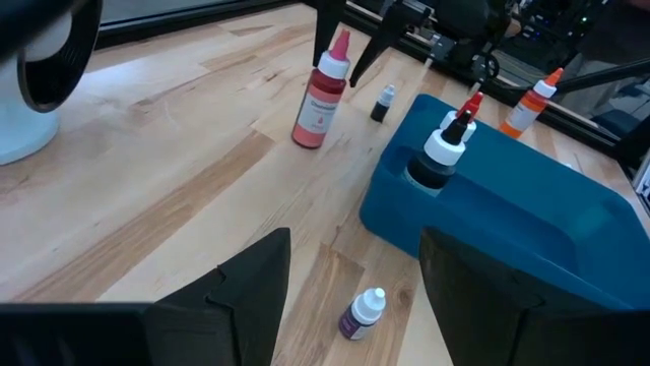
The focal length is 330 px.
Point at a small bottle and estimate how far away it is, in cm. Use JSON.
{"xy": [360, 318], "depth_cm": 20.0}
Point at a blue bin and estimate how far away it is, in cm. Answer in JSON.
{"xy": [522, 207], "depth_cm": 40.1}
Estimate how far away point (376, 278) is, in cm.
26.0
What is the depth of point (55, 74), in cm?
21.2
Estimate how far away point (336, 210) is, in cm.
29.8
